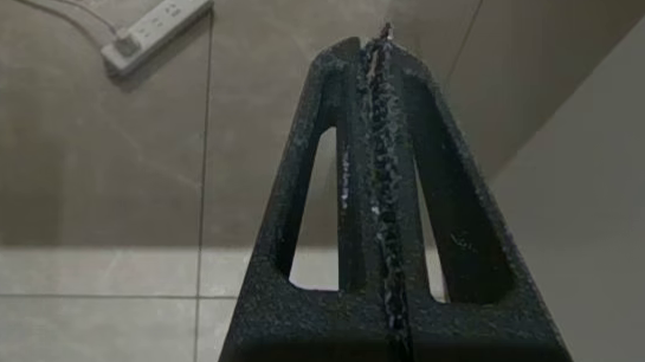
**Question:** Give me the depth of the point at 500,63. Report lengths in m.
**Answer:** 0.81

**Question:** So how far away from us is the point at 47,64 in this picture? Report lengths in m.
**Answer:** 1.25

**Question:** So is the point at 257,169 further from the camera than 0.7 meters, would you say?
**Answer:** yep

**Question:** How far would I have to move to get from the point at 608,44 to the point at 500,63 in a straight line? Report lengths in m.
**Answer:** 0.25

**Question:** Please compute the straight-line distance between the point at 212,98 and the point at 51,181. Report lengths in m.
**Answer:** 0.28

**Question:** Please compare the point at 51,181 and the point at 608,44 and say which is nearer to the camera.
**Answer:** point at 608,44

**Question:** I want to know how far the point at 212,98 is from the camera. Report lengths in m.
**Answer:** 1.25

